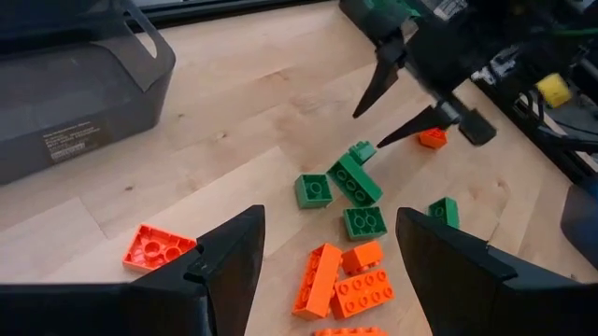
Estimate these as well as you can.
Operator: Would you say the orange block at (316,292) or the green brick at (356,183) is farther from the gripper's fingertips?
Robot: green brick
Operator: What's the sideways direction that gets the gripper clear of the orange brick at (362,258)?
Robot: left
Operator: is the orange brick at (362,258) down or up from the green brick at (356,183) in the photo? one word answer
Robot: down
